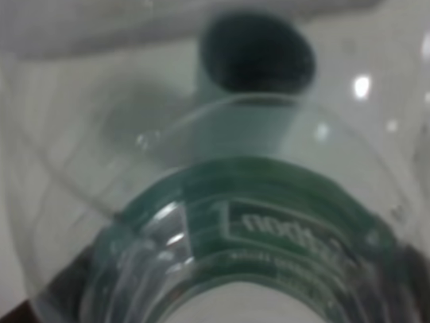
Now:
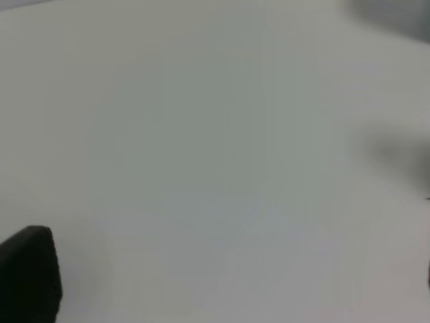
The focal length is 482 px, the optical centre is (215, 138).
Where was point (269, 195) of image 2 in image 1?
out of view
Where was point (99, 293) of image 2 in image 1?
out of view
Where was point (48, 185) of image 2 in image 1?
out of view
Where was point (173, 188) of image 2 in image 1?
out of view
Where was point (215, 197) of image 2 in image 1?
out of view
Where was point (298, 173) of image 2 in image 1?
out of view
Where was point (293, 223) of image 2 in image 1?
out of view
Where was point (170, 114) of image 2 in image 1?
out of view
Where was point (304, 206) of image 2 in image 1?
out of view
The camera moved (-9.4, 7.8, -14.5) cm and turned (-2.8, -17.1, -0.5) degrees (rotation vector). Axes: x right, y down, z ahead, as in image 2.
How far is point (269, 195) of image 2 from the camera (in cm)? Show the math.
Match in image 1: out of view, so can't triangulate
Estimated depth ~ 40.3 cm
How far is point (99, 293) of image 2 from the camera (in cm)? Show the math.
Match in image 1: out of view, so can't triangulate
Estimated depth ~ 37.8 cm
